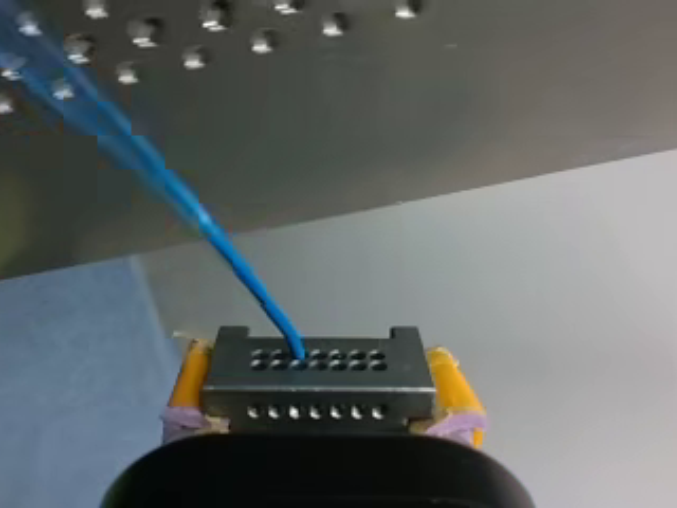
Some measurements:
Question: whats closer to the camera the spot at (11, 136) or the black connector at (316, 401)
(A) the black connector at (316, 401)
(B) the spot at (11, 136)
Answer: (A)

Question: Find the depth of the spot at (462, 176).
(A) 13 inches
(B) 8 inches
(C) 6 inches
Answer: (B)

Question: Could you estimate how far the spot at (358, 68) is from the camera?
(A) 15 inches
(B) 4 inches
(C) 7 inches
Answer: (C)

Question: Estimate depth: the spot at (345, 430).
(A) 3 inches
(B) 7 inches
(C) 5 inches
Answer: (C)

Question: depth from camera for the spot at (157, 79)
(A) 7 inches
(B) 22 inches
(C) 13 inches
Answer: (A)

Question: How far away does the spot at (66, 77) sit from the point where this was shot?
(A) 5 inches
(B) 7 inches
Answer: (B)

